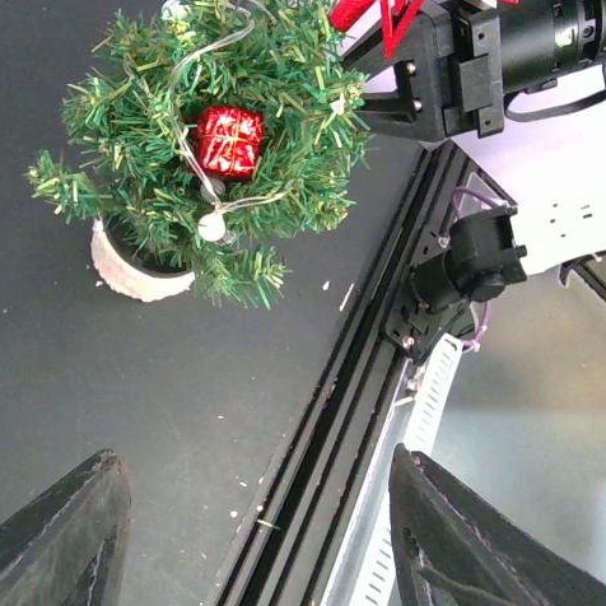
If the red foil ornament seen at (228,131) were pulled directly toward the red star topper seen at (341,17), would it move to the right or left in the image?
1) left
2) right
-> 2
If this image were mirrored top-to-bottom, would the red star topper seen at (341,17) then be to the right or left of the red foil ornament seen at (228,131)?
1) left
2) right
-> 2
